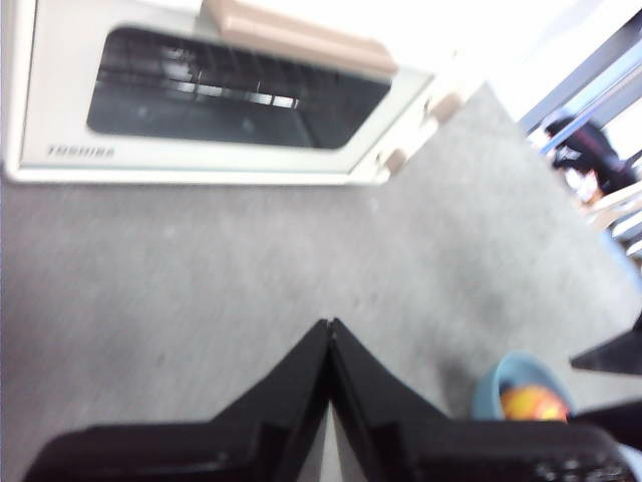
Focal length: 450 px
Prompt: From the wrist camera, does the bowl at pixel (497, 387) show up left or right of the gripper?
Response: For the bowl at pixel (497, 387), it's right.

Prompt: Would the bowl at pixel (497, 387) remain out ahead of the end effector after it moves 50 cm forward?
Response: Nope

